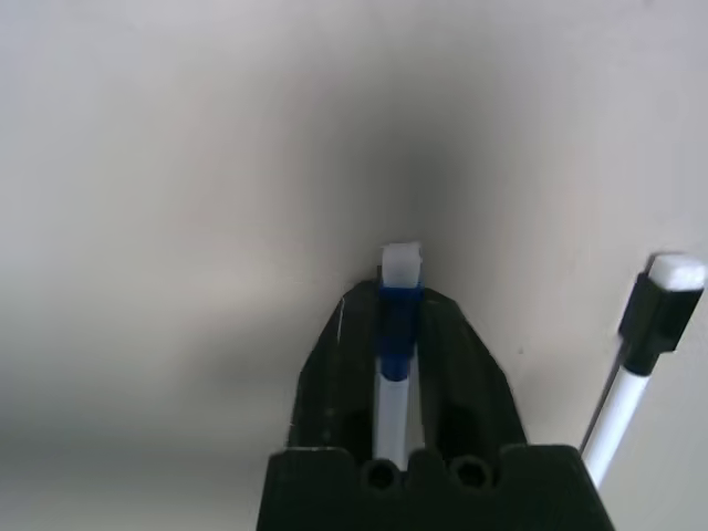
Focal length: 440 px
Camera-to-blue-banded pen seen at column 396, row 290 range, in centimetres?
11.5

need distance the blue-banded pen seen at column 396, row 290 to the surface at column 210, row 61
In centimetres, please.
6.9

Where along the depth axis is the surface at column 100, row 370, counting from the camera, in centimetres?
12.3

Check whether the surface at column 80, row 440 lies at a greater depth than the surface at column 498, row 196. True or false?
true

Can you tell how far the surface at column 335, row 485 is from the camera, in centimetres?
6.0

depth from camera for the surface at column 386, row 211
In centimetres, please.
10.9

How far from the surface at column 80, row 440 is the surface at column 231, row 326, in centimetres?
6.6

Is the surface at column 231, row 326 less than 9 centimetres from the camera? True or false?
false

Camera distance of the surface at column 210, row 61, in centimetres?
8.9

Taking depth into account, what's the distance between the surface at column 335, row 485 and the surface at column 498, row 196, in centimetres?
7.9

